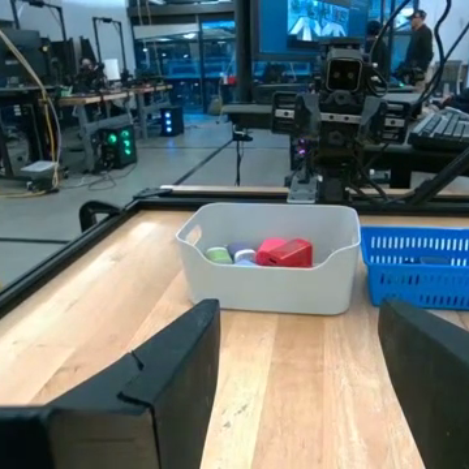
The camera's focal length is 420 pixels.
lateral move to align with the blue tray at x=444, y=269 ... 6.9 inches to the right.
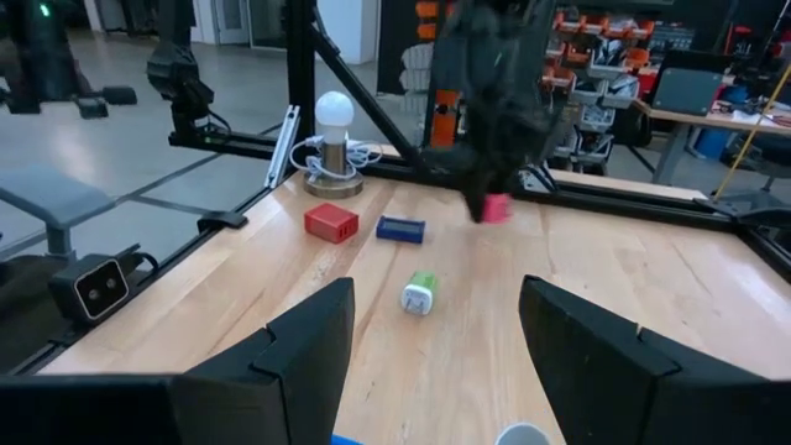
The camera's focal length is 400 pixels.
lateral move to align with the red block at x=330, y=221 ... 3.8 inches to the left.
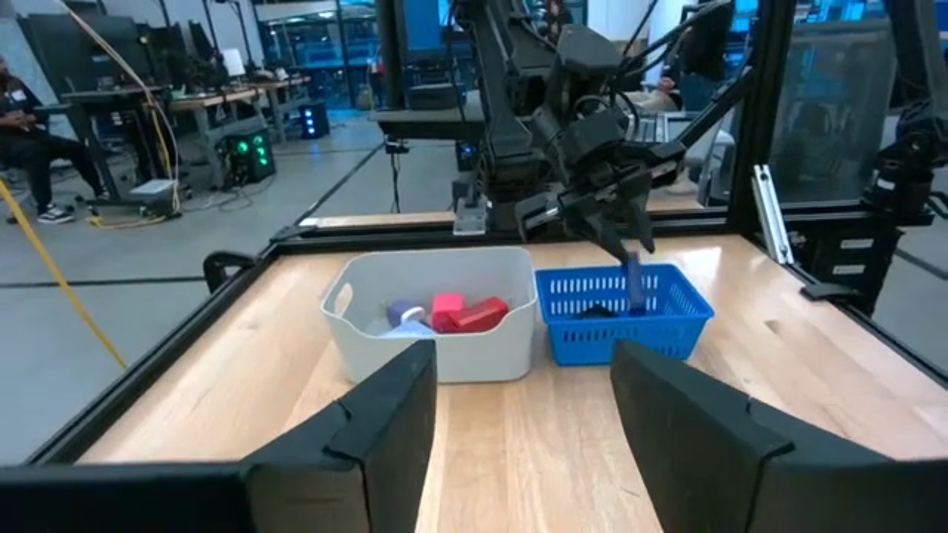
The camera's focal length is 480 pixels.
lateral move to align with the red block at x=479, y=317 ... 0.4 inches to the left.
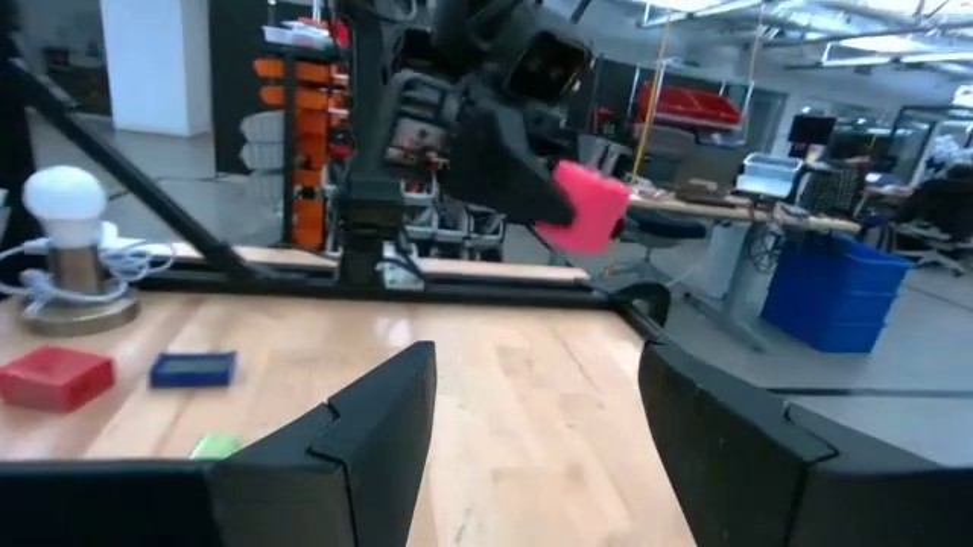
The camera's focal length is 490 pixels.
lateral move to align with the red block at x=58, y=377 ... 13.2 inches to the left.
